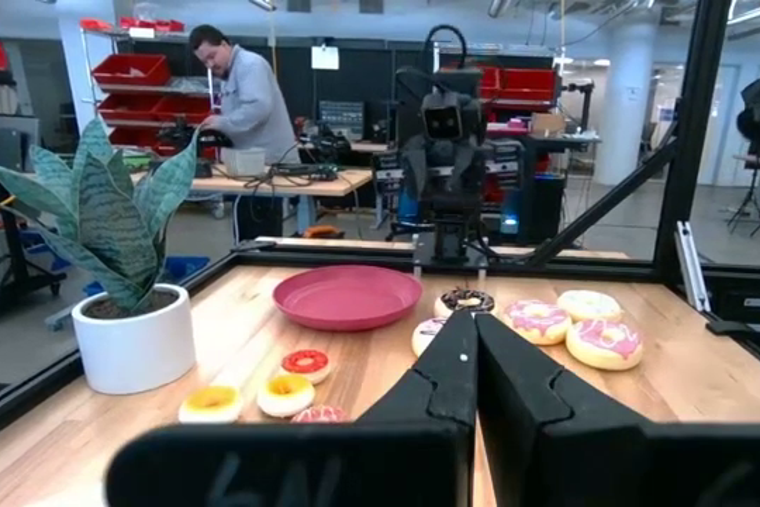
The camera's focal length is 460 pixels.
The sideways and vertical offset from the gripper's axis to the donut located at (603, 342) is 17.2 centimetres to the right and 19.8 centimetres down.
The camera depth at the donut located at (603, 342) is 49.2 centimetres.
